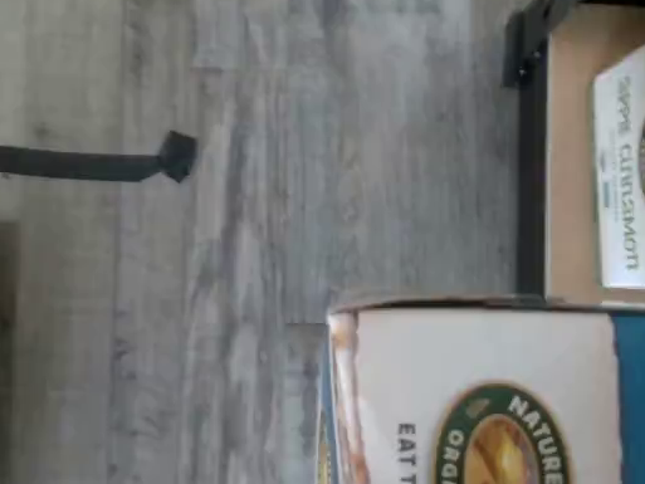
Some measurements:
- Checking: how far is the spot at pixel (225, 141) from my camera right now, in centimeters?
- Its depth is about 53.4 centimeters.
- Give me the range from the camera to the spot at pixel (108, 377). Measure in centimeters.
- The depth is 52.2 centimeters.
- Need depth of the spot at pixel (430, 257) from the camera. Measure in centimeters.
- The spot at pixel (430, 257) sits about 53.0 centimeters away.
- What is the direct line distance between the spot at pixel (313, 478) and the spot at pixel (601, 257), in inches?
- ~9.2 inches
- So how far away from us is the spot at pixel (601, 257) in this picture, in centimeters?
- Maybe 44.0 centimeters.
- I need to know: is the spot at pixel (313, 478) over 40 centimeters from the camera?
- Yes.
